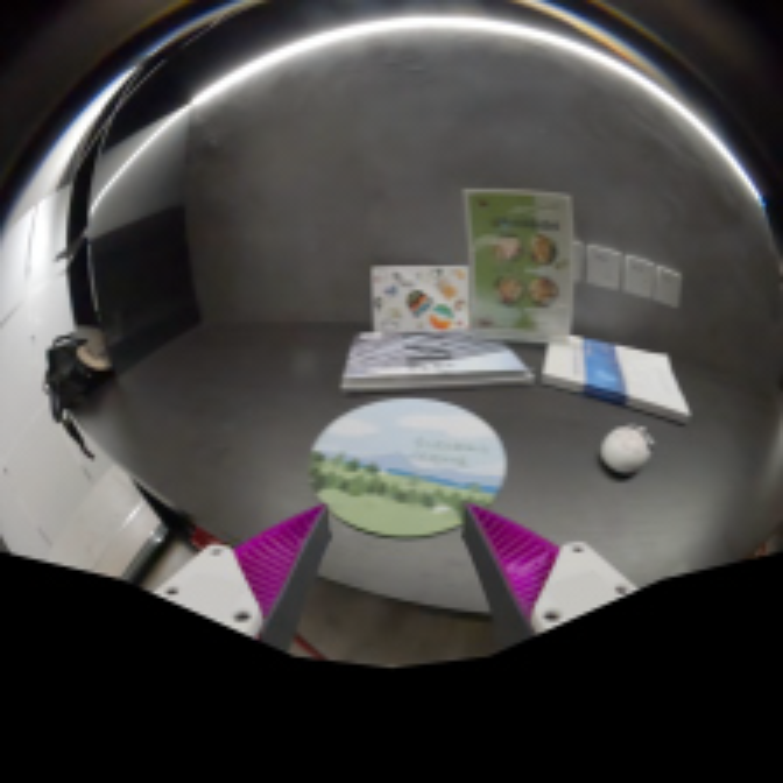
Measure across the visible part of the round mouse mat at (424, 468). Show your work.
Actual size: about 21.0 cm
Opposite edges: (312, 468), (505, 468)
Apparent size = 505 - 312 = 193 px
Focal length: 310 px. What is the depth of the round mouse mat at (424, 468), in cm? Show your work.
Depth = focal length * actual size / apparent size = 310 * 21.0 / 193 = 33.7 cm
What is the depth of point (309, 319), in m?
0.805
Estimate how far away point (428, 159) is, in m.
0.520
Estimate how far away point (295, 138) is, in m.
0.548
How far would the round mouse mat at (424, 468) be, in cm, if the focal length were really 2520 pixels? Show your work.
Depth = focal length * actual size / apparent size = 2520 * 21.0 / 193 = 274.2 cm
